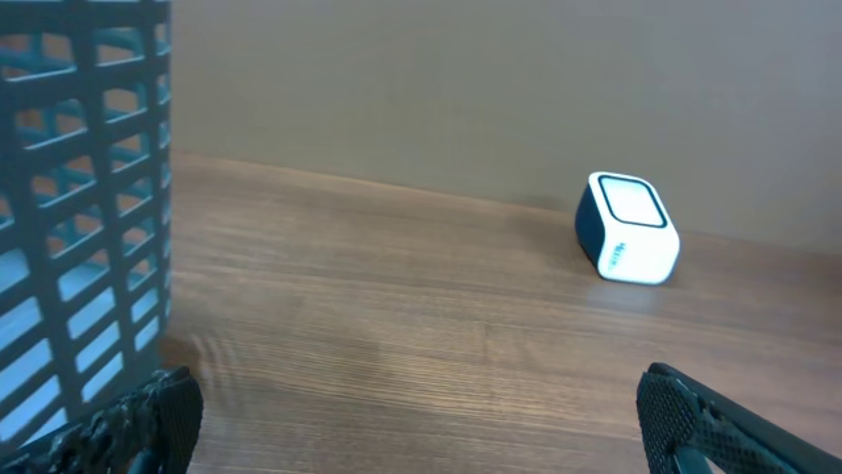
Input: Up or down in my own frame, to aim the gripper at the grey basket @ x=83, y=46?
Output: Up.
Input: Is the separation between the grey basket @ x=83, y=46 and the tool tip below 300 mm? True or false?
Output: True.
